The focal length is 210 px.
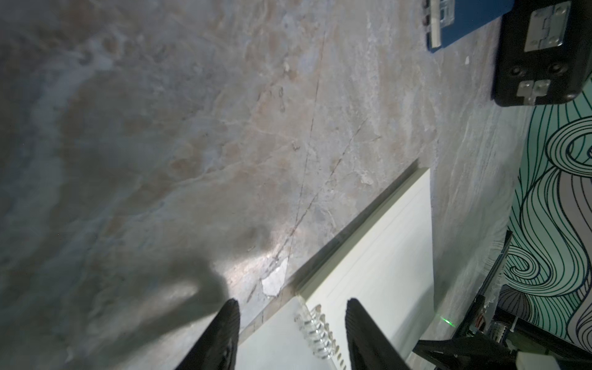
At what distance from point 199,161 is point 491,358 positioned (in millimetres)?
352

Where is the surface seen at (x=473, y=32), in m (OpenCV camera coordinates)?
(0.162, -0.130, 0.185)

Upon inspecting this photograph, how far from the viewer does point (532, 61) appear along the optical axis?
21.4cm

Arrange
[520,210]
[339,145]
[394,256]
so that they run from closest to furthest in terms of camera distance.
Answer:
1. [339,145]
2. [394,256]
3. [520,210]

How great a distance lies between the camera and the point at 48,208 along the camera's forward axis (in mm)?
60

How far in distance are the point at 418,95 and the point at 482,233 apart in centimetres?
34.4

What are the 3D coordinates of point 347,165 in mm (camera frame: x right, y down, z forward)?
(34, -13, 129)

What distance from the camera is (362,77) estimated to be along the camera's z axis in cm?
12.0

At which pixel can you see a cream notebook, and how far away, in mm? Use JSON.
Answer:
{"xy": [384, 271], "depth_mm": 181}

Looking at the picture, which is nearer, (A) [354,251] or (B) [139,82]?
(B) [139,82]

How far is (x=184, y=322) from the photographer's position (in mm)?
91

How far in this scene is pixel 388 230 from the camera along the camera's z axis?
16.9 cm

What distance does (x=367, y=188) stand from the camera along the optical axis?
14.5cm

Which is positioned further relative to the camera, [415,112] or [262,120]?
[415,112]

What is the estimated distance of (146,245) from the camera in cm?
7.7

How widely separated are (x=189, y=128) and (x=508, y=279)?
35.36 inches

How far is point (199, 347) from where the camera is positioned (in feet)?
0.220

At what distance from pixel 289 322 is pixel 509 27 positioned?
0.338 meters
